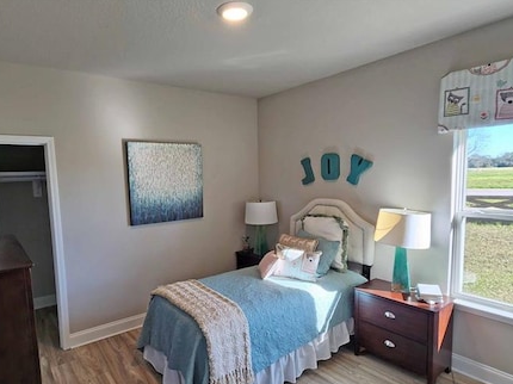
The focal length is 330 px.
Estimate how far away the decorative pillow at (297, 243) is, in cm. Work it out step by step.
Edges: (278, 239), (317, 246)
Real size: about 35.4 cm
Apparent size = sqrt((317 - 278)^2 + (246 - 239)^2) = 40 px
Distance = focal length * real size / apparent size = 330 * 35.4 / 40 = 292.1 cm
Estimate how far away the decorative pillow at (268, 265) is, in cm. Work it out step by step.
Edges: (277, 254), (260, 276)
Real size: about 24.2 cm
Apparent size = sqrt((277 - 260)^2 + (276 - 254)^2) = 28 px
Distance = focal length * real size / apparent size = 330 * 24.2 / 28 = 285.2 cm
